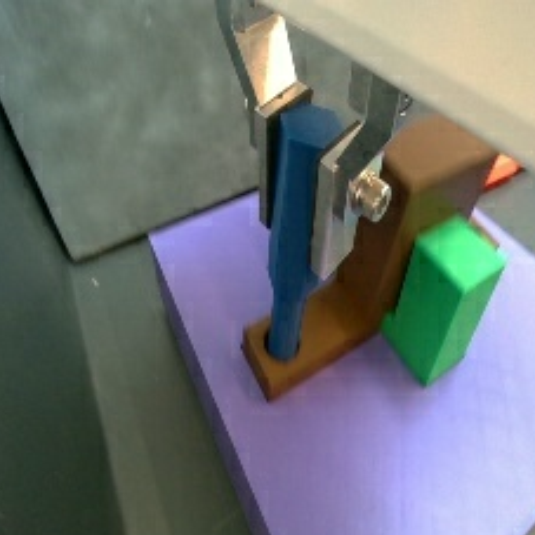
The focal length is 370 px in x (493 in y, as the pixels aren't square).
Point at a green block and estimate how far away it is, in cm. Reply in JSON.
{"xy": [453, 274], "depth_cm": 16.4}
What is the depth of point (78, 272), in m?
0.316
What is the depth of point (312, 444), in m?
0.177
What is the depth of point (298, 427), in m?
0.182
